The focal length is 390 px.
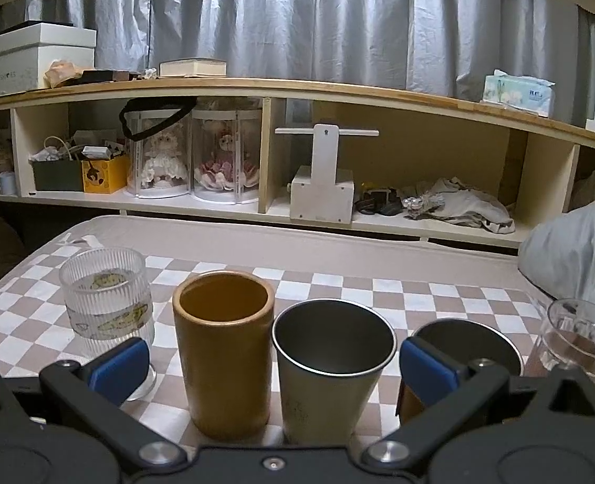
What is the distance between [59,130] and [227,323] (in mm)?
1104

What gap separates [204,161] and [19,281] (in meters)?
0.56

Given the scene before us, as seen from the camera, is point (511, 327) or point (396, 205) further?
point (396, 205)

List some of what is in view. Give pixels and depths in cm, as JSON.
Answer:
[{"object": "bamboo cup", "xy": [223, 354], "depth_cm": 24.3}, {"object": "white box", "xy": [27, 65], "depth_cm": 74.2}]

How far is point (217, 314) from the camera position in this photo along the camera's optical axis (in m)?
0.29

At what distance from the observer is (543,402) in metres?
0.07

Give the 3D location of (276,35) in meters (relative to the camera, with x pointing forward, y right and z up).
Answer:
(0.980, -0.052, 0.571)

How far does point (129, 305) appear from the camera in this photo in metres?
0.27

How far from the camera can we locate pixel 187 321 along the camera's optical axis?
23.8 centimetres

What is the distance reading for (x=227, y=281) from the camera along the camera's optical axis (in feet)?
0.96

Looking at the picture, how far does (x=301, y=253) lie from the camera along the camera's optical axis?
0.71 meters

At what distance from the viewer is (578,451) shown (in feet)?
0.15

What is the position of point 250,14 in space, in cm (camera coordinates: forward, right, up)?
(95.1, -12.2, 63.1)

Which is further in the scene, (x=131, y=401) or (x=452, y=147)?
(x=452, y=147)

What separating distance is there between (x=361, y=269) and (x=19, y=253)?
2.711 ft

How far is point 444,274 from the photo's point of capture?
691 mm

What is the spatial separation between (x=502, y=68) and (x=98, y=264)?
1.14 meters

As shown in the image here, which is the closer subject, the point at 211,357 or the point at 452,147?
the point at 211,357
